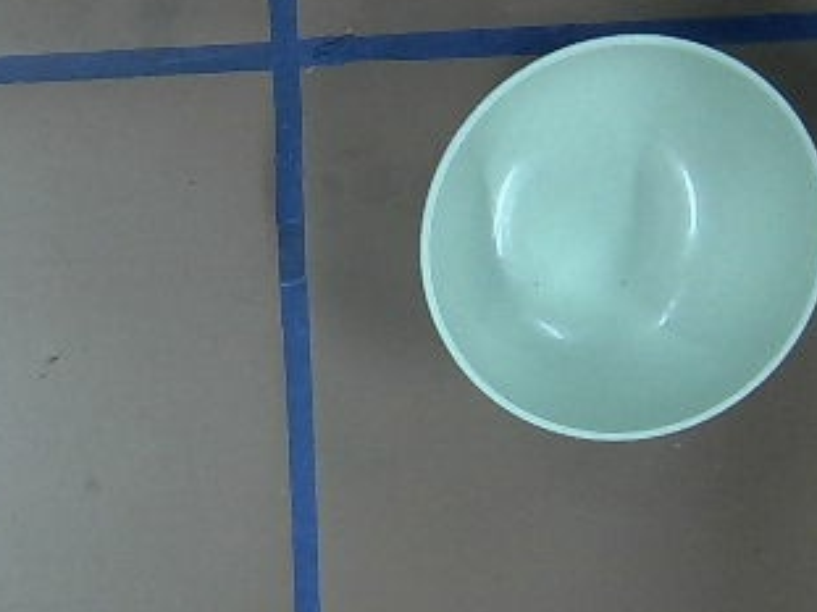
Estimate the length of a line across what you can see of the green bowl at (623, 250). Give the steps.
True size ≈ 13.5 cm
Edges: (625, 38), (625, 439)
Size in the image = 439 - 38 = 401 px
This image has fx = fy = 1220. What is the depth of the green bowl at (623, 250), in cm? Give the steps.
Depth = focal length · true size / size in the image = 1220 · 13.5 / 401 = 41.1 cm
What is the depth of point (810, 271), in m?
0.406
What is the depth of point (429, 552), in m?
0.483
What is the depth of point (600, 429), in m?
0.419
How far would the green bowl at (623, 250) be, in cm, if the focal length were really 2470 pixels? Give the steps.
Depth = focal length · true size / size in the image = 2470 · 13.5 / 401 = 83.2 cm
